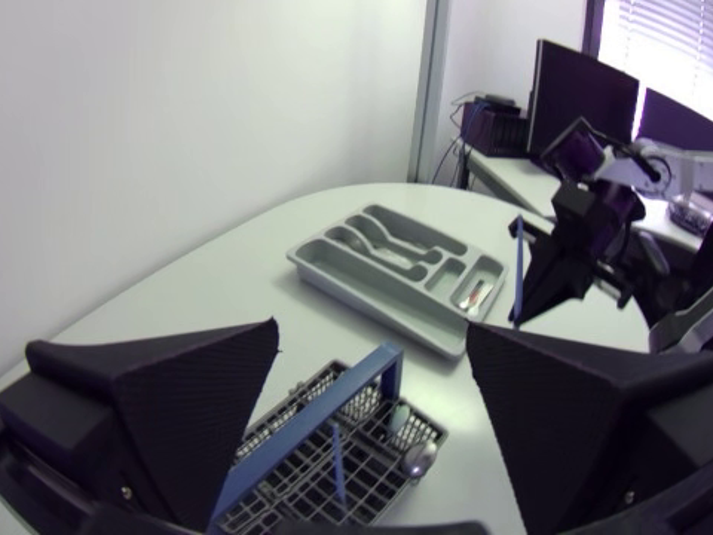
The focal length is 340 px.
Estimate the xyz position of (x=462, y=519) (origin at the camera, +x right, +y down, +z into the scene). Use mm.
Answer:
(119, 304, 304)

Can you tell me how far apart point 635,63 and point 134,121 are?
263.7 centimetres

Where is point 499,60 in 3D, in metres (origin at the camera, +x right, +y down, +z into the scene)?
(0.868, -1.264, 1.643)

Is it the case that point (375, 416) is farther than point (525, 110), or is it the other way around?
point (525, 110)

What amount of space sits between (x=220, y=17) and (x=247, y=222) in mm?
512

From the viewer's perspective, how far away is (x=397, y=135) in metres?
1.259

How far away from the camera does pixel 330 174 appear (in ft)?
3.399

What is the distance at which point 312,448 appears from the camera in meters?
0.275

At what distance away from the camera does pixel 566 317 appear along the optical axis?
0.572 meters

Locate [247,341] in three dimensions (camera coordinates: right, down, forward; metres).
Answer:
(-0.029, 0.020, 0.085)

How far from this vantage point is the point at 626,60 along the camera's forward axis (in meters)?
1.361

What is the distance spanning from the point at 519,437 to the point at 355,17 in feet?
3.519

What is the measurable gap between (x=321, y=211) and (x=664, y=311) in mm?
1122

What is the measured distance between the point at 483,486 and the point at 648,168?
411 mm

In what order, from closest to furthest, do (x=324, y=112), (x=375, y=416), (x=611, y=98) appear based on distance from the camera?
1. (x=375, y=416)
2. (x=324, y=112)
3. (x=611, y=98)

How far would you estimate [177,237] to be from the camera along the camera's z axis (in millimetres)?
683

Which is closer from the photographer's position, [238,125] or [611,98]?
[238,125]

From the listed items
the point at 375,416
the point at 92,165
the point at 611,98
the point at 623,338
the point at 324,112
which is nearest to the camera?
the point at 375,416

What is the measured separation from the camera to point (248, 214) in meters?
0.838

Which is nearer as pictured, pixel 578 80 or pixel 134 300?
pixel 134 300

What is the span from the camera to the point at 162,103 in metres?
0.518

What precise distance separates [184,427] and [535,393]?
0.245ft

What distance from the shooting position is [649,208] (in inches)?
41.30
